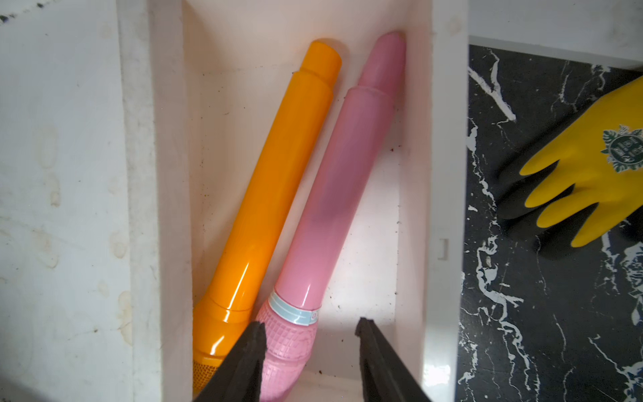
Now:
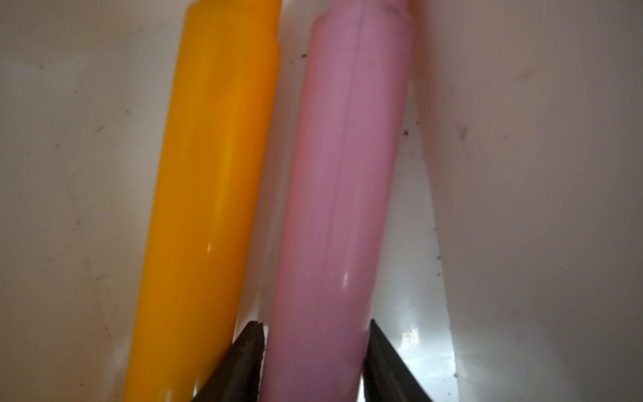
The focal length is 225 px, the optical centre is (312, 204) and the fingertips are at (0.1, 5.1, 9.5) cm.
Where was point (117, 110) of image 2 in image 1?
[238, 105]
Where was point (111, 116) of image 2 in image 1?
[233, 109]
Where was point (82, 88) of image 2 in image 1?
[222, 90]
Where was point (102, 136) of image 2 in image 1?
[227, 117]
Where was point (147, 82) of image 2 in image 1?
[257, 94]
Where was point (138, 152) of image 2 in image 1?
[243, 132]
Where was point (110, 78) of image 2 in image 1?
[237, 88]
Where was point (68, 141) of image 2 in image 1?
[208, 117]
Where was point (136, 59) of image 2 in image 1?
[254, 81]
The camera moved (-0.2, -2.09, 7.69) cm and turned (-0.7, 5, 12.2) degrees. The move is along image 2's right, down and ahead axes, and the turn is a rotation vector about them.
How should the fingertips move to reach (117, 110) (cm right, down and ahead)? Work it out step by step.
In image 1: (238, 105)
Lens distortion: small
Without the rotation = (238, 105) rotated by (0.7, -5, -12.2) degrees = (195, 119)
Parallax in x = 195 − 117 = 78 px
Pixels from centre = 195 − 312 = -117 px
Depth = (focal length × move right − pixels from centre × move ahead) / parallax = (225 × (-0.2) − (-117) × 7.69) / 78 = (-45 − (-899.73)) / 78 = 854.73 / 78 = 11.0 cm
Right of the camera ≈ -9.6 cm
Down from the camera ≈ -4.3 cm
From the fingertips = (right, down, depth) − fingertips = (-9.6, -4.3, 11.0) − (0.1, 5.1, 9.5) = (-9.7, -9.4, 1.5) cm
Would closing now pinch that exact spot? no
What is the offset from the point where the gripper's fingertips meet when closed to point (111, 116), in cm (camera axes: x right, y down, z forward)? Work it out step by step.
In image 1: (233, 109)
Lens distortion: small
Without the rotation = (233, 109) rotated by (0.7, -5, -12.2) degrees = (190, 124)
Parallax in x = 190 − 111 = 79 px
Pixels from centre = 190 − 312 = -122 px
Depth = (focal length × move right − pixels from centre × move ahead) / parallax = (225 × (-0.2) − (-122) × 7.69) / 79 = (-45 − (-938.18)) / 79 = 893.18 / 79 = 11.3 cm
Right of the camera ≈ -10.1 cm
Down from the camera ≈ -4.1 cm
From the fingertips = (right, down, depth) − fingertips = (-10.1, -4.1, 11.3) − (0.1, 5.1, 9.5) = (-10.2, -9.2, 1.8) cm
Would closing now pinch that exact spot? no
